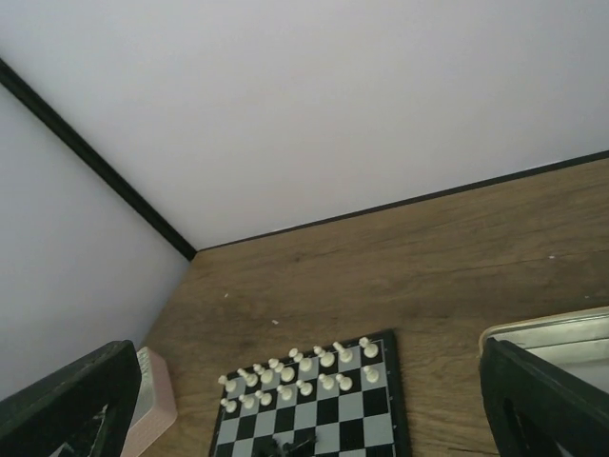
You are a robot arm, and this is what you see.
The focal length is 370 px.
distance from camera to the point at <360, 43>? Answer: 542 mm
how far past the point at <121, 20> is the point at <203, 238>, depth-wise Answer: 399 mm
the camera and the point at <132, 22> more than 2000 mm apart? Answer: no
